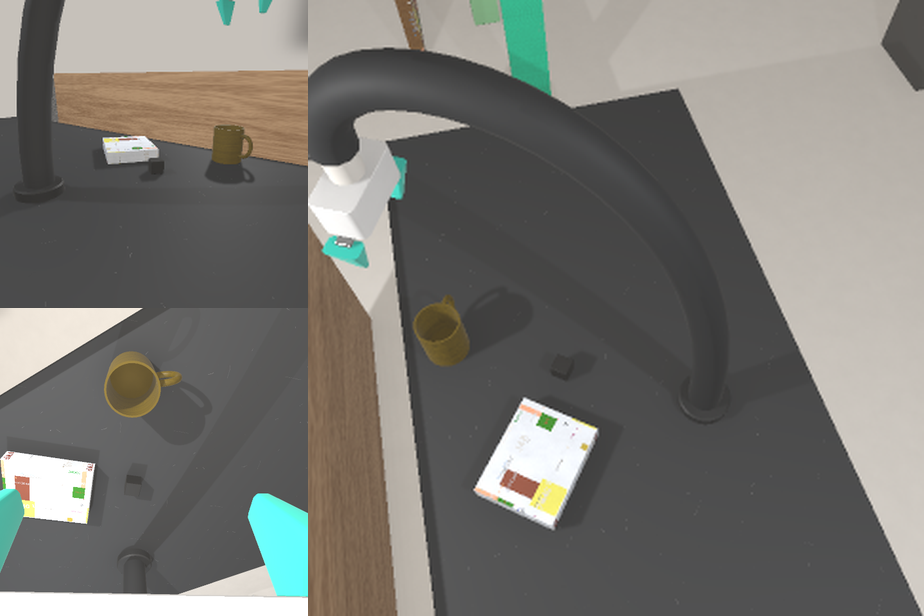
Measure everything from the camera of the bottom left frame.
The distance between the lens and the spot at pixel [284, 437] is 0.512m.
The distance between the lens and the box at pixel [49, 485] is 0.482m.
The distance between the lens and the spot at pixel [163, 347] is 0.406m.
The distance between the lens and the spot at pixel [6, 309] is 0.932m.
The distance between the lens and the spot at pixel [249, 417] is 0.483m.
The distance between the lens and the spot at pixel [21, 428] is 0.451m.
